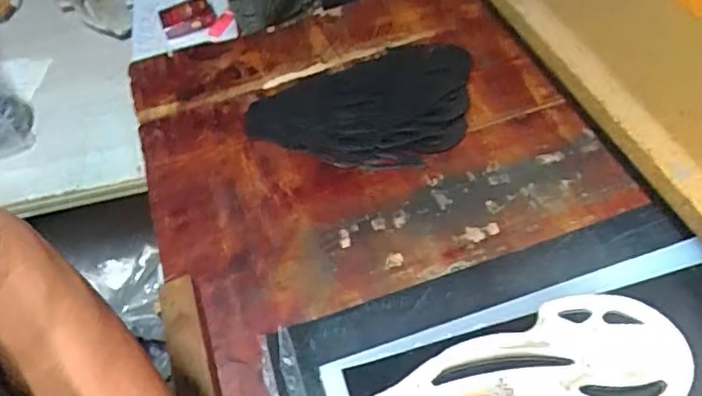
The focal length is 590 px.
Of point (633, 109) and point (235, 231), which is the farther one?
point (235, 231)

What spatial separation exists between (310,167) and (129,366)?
0.323 m

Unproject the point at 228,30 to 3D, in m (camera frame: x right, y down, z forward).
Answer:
(-0.222, -0.303, 1.061)

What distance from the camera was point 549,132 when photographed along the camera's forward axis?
25.03 inches

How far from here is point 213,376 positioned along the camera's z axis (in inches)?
19.92

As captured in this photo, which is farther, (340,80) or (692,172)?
(340,80)

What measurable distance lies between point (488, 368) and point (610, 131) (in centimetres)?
25.4

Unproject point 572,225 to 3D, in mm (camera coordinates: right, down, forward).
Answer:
(215, 27, 568)

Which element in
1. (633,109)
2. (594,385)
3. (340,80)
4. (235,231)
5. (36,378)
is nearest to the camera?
(36,378)

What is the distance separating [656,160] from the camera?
500 mm

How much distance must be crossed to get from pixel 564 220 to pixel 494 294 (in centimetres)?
12.0

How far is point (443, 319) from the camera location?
49.3 cm

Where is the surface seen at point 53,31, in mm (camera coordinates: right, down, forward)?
(-549, -307, 1080)

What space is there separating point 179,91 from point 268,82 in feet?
0.393

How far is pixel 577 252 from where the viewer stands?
1.743 ft

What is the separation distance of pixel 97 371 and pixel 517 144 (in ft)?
1.554

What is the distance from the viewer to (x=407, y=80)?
66.4 centimetres

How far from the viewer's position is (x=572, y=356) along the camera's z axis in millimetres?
438

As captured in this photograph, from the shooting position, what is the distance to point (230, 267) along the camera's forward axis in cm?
57.7

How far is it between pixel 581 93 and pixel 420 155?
170mm

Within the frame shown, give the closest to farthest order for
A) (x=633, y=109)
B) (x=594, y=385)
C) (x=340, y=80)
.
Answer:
(x=594, y=385) < (x=633, y=109) < (x=340, y=80)

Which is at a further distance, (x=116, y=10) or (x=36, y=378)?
(x=116, y=10)

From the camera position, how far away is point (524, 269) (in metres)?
0.528
